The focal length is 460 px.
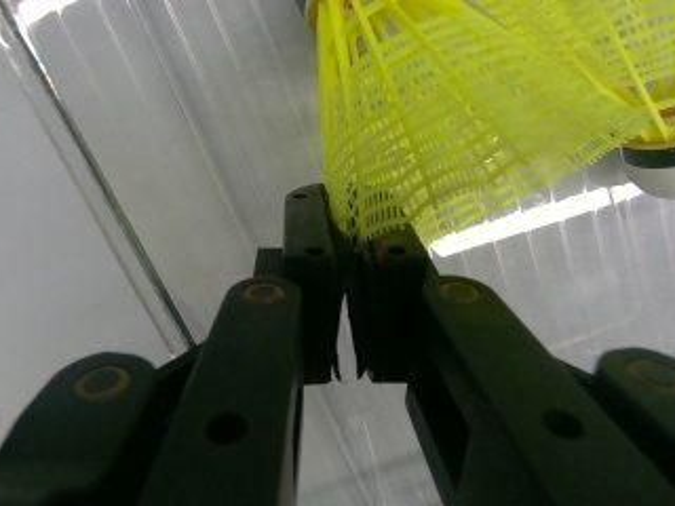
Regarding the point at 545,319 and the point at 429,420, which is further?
the point at 545,319

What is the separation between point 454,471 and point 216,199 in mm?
95

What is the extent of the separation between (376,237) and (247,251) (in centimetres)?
5.5

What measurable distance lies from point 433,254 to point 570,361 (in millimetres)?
64

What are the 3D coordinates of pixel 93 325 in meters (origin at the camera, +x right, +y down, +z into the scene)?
(-0.076, 0.023, 0.139)

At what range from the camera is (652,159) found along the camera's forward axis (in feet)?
0.384

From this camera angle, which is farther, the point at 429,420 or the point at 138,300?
the point at 138,300

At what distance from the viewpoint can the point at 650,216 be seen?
14.9cm

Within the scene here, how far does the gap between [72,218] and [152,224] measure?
0.076 ft

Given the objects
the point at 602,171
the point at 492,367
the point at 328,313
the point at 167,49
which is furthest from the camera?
the point at 602,171

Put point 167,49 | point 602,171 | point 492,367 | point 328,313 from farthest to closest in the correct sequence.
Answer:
point 602,171, point 167,49, point 328,313, point 492,367

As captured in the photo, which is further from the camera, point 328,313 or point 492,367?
point 328,313

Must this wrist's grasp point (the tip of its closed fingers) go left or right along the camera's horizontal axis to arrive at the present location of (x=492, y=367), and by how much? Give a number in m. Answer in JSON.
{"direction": "right", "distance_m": 0.022}

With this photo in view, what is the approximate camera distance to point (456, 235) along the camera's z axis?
0.470ft

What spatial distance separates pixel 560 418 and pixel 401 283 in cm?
3.7

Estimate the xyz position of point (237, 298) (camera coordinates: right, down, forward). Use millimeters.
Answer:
(-17, 8, 76)

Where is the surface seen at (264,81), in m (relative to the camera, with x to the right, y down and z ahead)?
(-0.020, -0.047, 0.125)

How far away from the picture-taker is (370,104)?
9.5 cm

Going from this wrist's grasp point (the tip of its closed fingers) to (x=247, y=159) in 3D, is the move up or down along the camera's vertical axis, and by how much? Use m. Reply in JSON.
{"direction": "up", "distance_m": 0.022}

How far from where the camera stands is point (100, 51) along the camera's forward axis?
11.8 centimetres

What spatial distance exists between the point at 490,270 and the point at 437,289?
0.073 metres

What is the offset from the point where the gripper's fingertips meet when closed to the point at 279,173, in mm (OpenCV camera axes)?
(-16, -18, 24)

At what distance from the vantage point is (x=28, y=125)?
0.121 m

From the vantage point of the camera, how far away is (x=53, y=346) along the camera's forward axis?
0.139 m

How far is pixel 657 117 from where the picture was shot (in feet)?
0.358

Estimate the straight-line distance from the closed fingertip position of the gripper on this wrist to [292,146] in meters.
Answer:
0.036

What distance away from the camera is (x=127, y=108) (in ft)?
0.402
